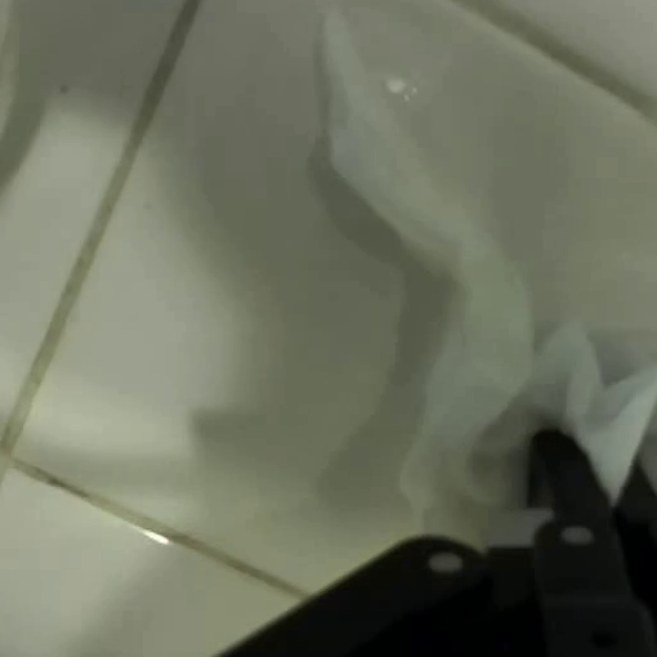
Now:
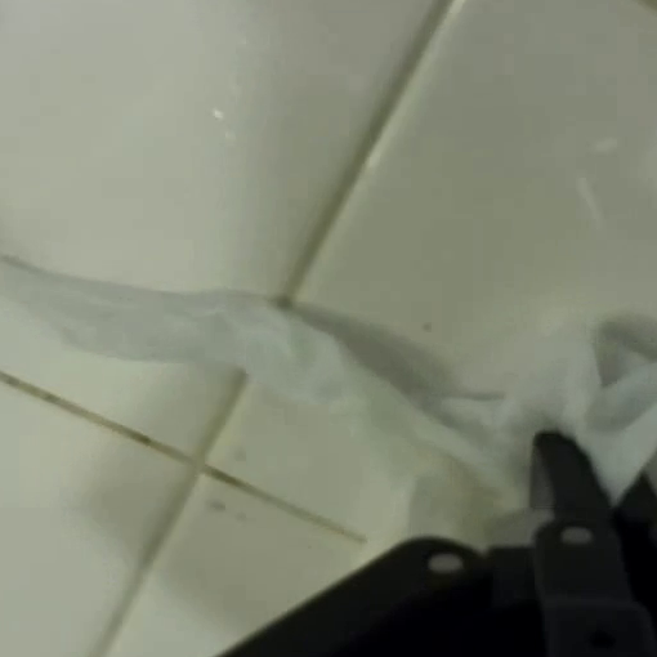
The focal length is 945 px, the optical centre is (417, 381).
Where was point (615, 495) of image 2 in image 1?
on the gripper
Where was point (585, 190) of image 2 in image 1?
out of view
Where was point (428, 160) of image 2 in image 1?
out of view
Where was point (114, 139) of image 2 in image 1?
out of view
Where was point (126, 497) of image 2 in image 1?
out of view
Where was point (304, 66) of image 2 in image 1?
out of view
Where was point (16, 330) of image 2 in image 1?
out of view
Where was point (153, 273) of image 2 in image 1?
out of view
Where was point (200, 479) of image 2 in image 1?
out of view
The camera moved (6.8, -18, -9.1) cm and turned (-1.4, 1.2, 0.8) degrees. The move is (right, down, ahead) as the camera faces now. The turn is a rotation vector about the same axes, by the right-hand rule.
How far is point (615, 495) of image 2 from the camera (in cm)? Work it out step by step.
Same point in image 1: it moves with the camera, so can't triangulate
Estimated depth ~ 14.3 cm
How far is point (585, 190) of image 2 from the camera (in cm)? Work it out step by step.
Same point in image 1: out of view, so can't triangulate
Estimated depth ~ 16.0 cm
